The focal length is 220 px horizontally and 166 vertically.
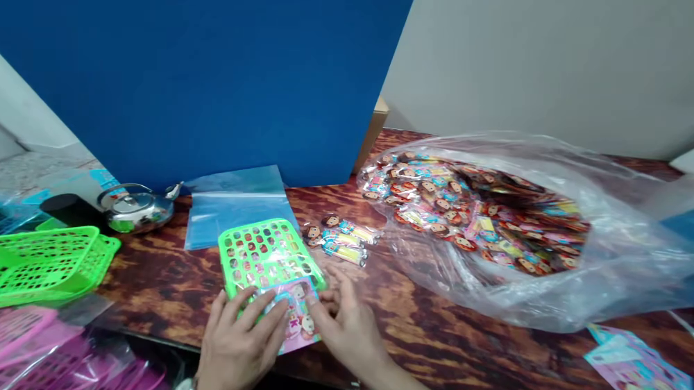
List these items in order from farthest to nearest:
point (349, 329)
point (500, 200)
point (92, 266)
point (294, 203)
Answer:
1. point (500, 200)
2. point (294, 203)
3. point (92, 266)
4. point (349, 329)

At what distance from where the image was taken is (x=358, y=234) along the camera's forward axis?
0.557 metres

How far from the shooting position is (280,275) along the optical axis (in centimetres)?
34.8

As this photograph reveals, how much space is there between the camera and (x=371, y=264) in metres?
0.503

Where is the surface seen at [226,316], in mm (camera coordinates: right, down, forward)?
(-149, 200, 259)

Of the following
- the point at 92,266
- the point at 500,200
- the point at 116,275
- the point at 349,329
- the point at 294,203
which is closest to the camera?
the point at 349,329

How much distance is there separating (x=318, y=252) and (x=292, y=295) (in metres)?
0.178

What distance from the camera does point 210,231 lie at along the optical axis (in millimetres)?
468

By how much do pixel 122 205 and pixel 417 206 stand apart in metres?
0.718

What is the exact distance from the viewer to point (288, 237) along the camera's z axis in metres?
0.407

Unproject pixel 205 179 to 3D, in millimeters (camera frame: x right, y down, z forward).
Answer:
(-384, -56, 534)

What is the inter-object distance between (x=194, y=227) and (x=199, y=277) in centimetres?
15.3

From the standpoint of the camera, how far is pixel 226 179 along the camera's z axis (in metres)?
0.547

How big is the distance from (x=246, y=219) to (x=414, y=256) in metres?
0.413

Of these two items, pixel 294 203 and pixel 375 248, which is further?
pixel 294 203

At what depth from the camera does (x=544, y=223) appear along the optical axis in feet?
2.167

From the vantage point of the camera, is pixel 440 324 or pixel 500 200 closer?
pixel 440 324

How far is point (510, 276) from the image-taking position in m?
0.520

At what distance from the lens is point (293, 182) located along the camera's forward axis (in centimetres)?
64.4

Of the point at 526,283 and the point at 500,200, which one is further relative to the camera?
the point at 500,200

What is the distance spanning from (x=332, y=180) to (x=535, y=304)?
51.8cm

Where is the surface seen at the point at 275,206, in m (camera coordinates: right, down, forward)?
(-0.197, 0.044, 0.577)

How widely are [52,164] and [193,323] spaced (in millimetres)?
2097
